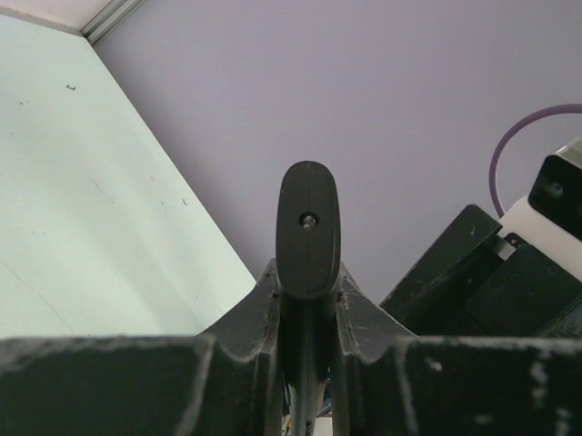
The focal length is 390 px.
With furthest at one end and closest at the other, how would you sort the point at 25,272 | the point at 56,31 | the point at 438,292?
the point at 56,31 > the point at 25,272 > the point at 438,292

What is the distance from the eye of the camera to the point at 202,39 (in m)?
0.827

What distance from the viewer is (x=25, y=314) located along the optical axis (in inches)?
16.42

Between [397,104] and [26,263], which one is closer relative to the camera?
[26,263]

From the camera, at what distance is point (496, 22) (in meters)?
0.707

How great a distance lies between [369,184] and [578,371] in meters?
0.807

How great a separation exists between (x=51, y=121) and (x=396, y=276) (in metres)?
0.695

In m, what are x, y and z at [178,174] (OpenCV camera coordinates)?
(-0.233, -0.090, 0.834)

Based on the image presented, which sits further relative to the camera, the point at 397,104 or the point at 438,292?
the point at 397,104

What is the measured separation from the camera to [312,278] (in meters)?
0.086

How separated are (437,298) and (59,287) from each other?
1.414 ft

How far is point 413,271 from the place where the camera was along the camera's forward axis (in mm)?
211

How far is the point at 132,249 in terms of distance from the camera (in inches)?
23.67

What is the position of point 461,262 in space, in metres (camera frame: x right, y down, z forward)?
(0.094, 0.024, 0.209)

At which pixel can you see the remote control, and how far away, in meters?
(308, 222), 0.093 meters

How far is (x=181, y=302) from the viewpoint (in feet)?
2.060

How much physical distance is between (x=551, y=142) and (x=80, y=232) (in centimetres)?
83.0

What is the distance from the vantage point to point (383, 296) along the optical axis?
2.833 feet
